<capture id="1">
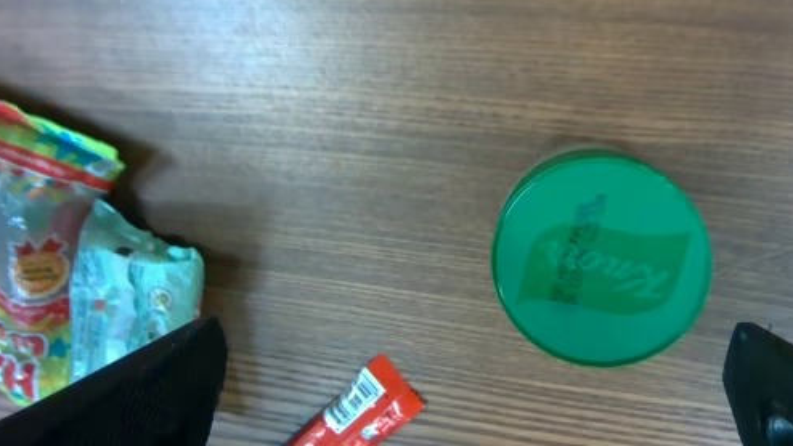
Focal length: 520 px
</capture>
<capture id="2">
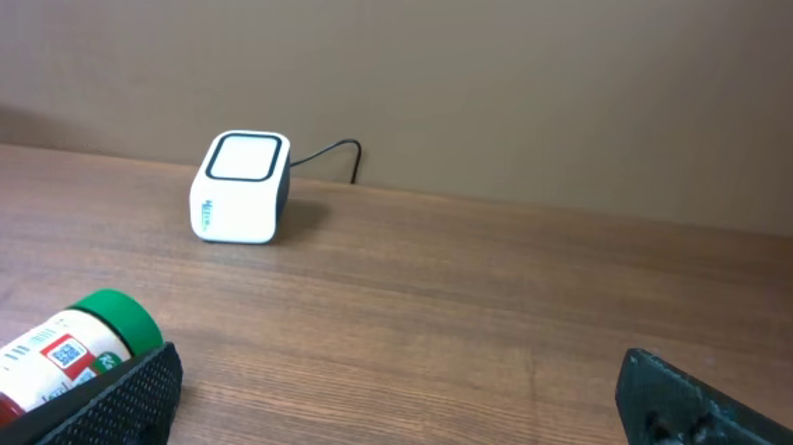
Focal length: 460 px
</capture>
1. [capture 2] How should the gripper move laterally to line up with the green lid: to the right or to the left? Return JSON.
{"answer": "left"}
